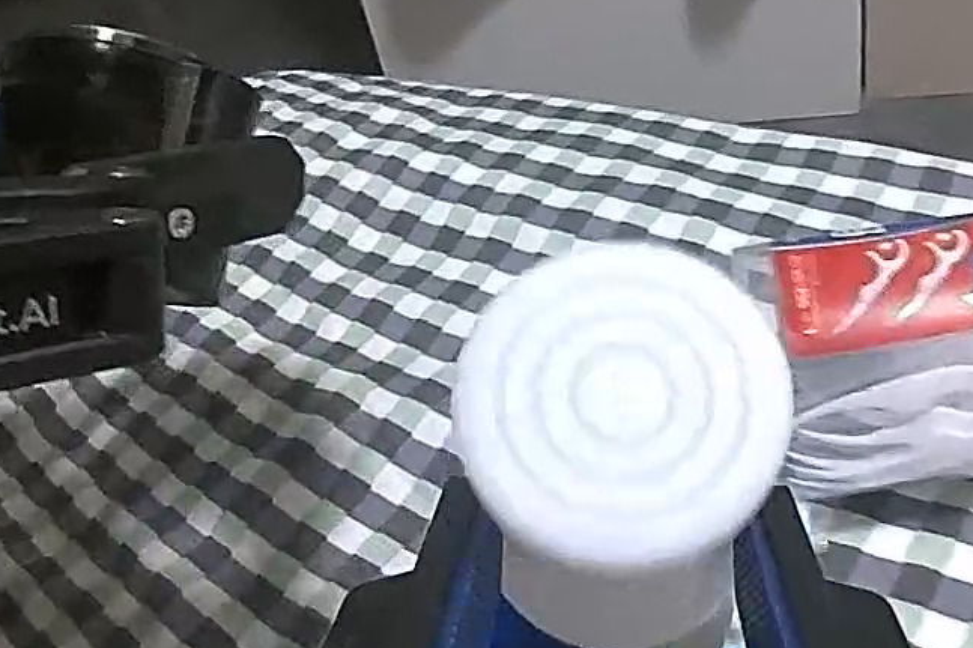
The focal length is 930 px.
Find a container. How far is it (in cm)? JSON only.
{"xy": [124, 102], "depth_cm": 15.9}
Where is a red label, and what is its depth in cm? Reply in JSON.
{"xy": [895, 284], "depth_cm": 18.6}
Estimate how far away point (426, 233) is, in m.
0.312
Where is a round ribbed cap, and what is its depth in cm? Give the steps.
Position in the image: (620, 403)
Endpoints: (452, 390), (768, 496)
Span in the image = √((768 − 452)² + (496 − 390)²) = 333 px
True span ≈ 4.2 cm
Distance = focal length × true span / span in the image = 930 × 4.2 / 333 = 11.7 cm
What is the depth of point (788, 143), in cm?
31.4
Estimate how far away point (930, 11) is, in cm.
112.0
